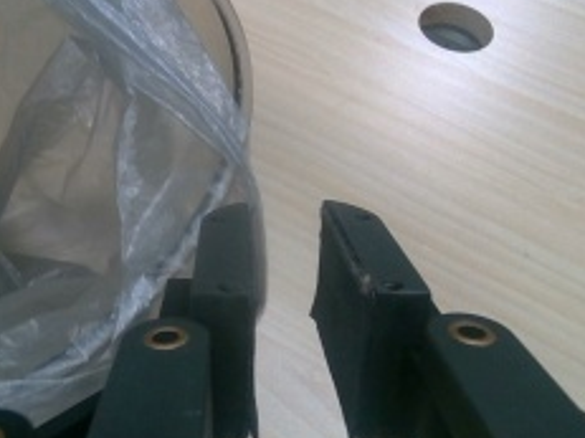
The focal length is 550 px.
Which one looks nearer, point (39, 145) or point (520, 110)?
point (39, 145)

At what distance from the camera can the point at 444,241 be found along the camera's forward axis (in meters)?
0.297

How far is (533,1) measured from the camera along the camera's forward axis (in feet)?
1.335

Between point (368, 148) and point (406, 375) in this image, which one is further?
point (368, 148)

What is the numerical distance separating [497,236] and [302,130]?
0.397ft

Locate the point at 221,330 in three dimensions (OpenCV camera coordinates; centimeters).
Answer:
(-1.0, 1.5, 7.3)

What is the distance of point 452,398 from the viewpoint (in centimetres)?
6.5

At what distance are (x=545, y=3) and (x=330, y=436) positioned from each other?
0.339m

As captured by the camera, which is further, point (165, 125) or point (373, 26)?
point (373, 26)

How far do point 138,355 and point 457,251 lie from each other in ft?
0.824

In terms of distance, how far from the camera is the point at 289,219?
11.56 inches

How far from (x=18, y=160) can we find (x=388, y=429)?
13.2 centimetres

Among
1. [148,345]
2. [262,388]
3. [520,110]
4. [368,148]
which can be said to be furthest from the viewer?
[520,110]

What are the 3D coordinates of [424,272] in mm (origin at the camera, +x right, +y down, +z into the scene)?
(65, 27, 286)

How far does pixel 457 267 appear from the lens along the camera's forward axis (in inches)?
11.41

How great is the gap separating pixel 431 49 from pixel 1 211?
30.0 cm

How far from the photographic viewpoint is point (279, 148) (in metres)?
0.317

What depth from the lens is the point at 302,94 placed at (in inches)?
13.39

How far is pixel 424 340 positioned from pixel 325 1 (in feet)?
1.168

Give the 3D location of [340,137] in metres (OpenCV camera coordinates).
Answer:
(0.027, -0.047, 0.326)

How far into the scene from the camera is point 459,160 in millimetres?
326

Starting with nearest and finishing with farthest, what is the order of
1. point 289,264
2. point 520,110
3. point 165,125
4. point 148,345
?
1. point 148,345
2. point 165,125
3. point 289,264
4. point 520,110

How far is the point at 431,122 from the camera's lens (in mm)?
339
